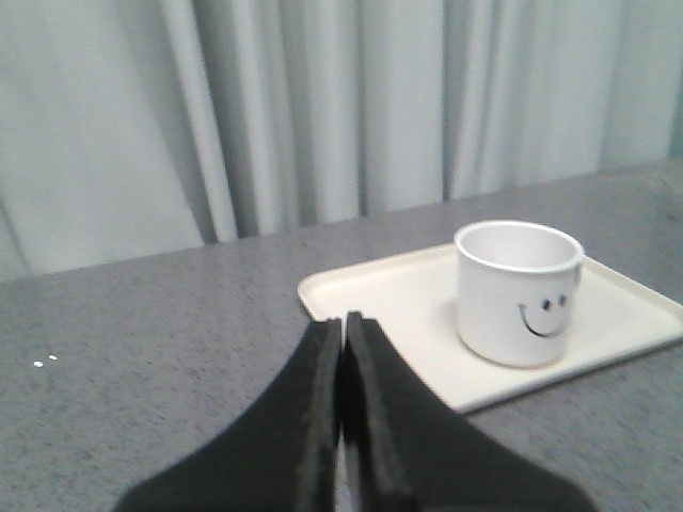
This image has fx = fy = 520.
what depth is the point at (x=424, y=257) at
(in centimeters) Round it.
It's 57 cm away.
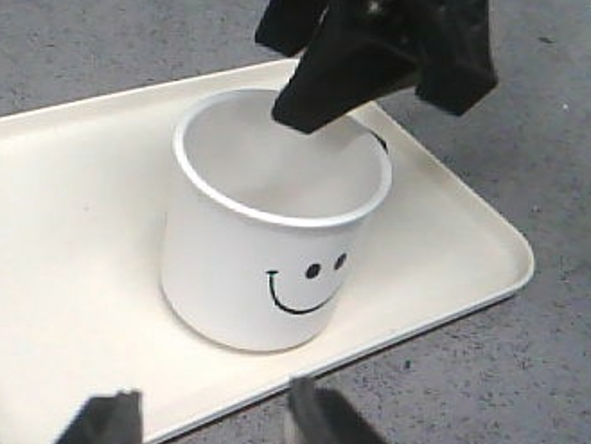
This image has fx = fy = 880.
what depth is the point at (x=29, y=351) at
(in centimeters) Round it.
It's 37 cm away.
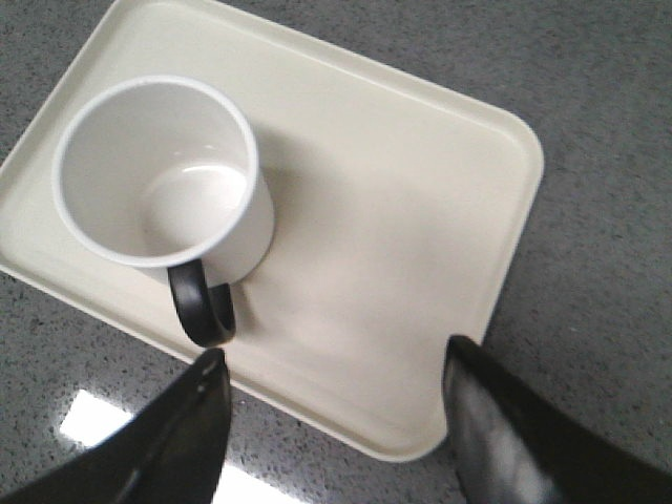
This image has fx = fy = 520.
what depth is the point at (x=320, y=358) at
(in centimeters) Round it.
It's 30 cm away.
